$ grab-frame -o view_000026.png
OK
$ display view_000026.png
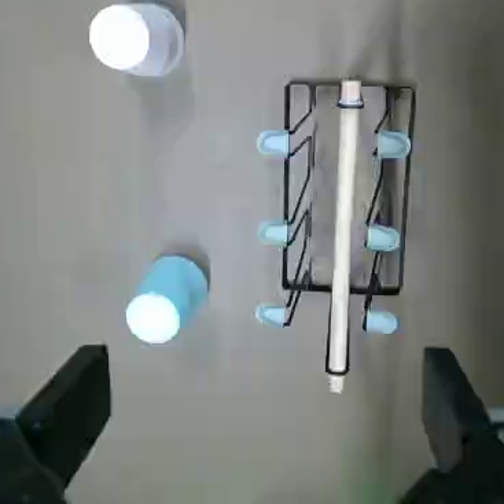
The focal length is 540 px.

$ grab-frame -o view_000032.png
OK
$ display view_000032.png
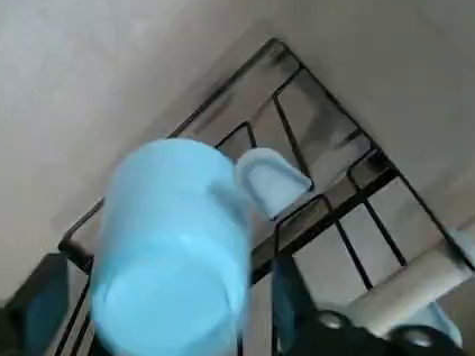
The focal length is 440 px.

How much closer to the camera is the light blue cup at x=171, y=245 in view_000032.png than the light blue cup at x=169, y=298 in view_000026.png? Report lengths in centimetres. 38.4 centimeters
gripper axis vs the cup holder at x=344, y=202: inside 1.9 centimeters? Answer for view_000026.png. No
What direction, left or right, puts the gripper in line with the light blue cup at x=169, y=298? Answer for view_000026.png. Left
